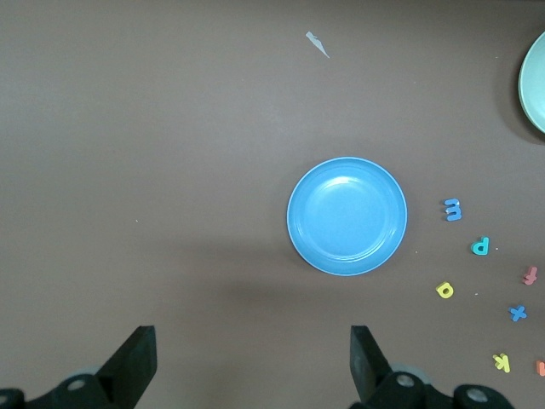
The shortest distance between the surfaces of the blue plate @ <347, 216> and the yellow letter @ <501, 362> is 271 millimetres.
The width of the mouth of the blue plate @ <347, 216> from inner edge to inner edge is 186 millimetres.
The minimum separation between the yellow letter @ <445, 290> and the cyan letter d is 68 millimetres.
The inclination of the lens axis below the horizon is 85°.
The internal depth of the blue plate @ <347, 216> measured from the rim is 17 millimetres.
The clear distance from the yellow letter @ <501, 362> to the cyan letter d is 184 millimetres.
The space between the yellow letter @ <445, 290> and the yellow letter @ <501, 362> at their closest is 138 millimetres.
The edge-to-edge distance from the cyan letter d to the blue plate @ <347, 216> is 126 millimetres.
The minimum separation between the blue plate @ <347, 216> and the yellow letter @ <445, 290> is 107 millimetres.
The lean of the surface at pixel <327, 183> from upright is 83°.
